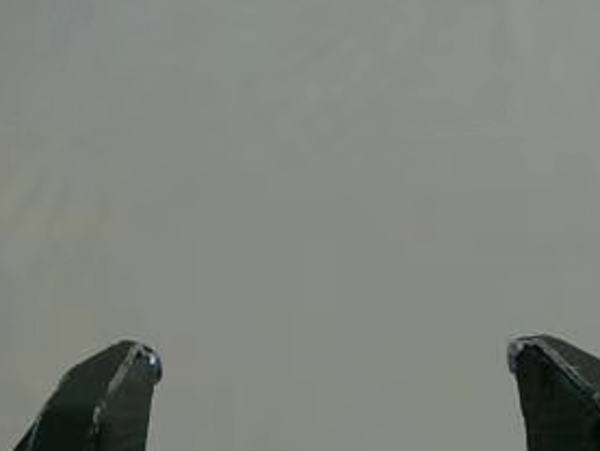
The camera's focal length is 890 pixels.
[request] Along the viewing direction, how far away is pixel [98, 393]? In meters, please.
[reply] about 0.089 m
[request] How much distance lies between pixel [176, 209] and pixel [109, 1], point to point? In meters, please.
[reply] about 0.132 m
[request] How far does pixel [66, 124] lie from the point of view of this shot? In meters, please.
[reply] about 0.415 m
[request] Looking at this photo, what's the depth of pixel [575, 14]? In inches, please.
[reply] about 16.2 in
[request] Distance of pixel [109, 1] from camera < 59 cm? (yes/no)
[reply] yes
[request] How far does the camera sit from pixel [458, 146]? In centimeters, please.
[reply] about 38.4 cm
